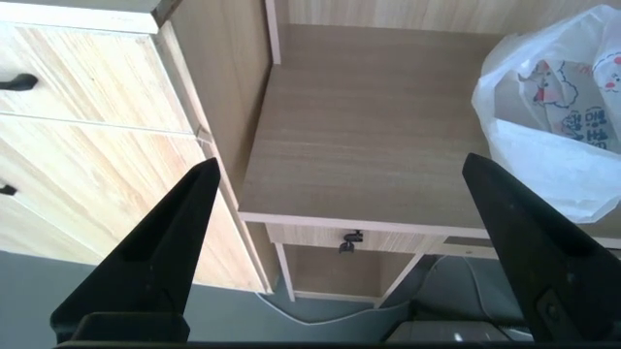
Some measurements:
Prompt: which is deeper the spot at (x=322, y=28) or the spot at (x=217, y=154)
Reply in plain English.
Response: Of the two, the spot at (x=322, y=28) and the spot at (x=217, y=154), the farther is the spot at (x=322, y=28).

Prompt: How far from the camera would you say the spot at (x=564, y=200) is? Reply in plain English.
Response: The spot at (x=564, y=200) appears at a camera distance of 0.416 m.

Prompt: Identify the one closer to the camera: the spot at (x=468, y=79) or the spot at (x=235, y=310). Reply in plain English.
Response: Comparing the spot at (x=468, y=79) with the spot at (x=235, y=310), the nearer to the camera is the spot at (x=468, y=79).

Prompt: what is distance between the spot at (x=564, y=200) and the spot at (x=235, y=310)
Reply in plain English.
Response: The estimated distance from the spot at (x=235, y=310) to the spot at (x=564, y=200) is 0.948 m.

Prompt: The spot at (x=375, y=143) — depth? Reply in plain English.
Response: The spot at (x=375, y=143) has a depth from the camera of 0.520 m.

